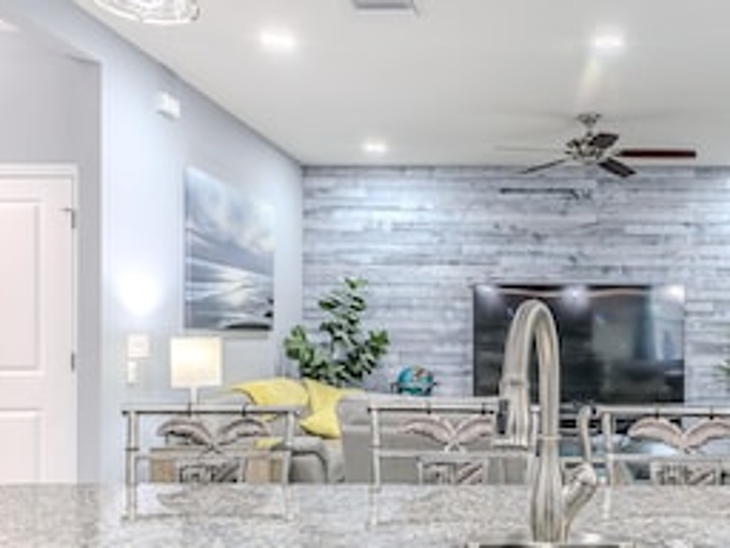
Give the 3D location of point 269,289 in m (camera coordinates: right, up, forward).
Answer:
(-0.66, -0.13, 7.19)

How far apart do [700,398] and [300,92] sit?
13.5ft

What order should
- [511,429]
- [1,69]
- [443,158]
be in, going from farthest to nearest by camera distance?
[443,158] → [1,69] → [511,429]

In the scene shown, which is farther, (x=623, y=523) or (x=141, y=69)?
(x=141, y=69)

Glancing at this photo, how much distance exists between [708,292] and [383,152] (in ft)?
9.54

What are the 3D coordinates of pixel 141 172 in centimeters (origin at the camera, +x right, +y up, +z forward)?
(-112, 51, 526)

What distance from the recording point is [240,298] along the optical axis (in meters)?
6.54

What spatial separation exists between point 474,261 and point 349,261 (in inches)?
42.0

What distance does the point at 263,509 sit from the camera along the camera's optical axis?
1.65 meters

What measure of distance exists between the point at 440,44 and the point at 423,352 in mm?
3729

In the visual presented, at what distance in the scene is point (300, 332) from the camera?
7732 millimetres

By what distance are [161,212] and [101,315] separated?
858 mm

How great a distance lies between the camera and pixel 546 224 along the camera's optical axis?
7.84 meters

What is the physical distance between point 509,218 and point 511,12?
150 inches

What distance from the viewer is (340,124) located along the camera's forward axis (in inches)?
262

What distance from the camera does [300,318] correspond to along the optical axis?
8.08 m

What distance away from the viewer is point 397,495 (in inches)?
67.9

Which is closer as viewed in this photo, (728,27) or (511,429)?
(511,429)

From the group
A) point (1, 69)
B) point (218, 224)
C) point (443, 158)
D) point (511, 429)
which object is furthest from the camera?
point (443, 158)

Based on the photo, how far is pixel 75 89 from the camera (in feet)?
16.3

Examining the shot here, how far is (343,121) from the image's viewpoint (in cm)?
655

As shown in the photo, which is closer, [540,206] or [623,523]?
[623,523]

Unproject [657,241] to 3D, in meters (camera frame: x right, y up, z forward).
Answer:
(2.46, 0.28, 7.62)
